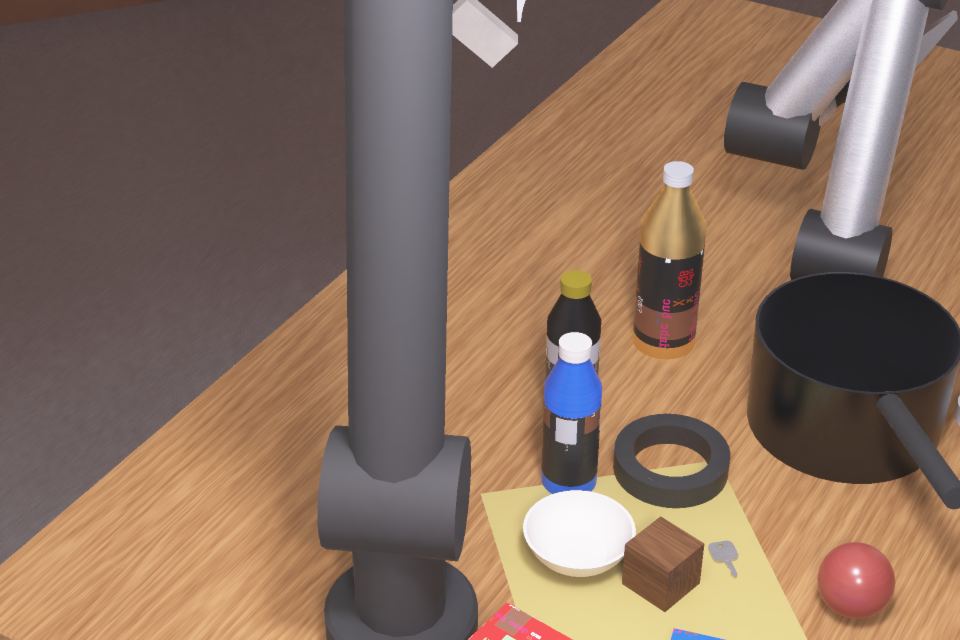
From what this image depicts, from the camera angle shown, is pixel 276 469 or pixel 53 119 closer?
pixel 276 469

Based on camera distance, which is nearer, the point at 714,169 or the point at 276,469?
the point at 276,469

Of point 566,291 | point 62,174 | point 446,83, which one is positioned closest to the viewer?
point 446,83

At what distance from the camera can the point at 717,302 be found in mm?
1793

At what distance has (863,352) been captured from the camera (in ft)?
5.530

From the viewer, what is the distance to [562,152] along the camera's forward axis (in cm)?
206.0

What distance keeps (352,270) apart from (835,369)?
69.1 cm

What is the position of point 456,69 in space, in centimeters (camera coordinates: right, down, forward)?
(-6.2, -65.8, 418.6)

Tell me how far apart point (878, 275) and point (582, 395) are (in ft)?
1.364

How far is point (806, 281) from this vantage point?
1.634 m

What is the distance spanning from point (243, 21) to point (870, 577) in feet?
11.062

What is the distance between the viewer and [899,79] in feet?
5.320

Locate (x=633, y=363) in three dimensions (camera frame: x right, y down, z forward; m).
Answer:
(0.164, 0.047, 1.702)

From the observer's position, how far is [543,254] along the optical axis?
73.63 inches

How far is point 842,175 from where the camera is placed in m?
1.660

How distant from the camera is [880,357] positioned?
1.679 m

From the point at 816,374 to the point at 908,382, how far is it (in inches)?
3.72

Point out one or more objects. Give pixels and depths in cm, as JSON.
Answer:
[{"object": "bottle", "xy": [571, 418], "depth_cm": 147.2}, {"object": "ball", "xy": [856, 580], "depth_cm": 136.6}]
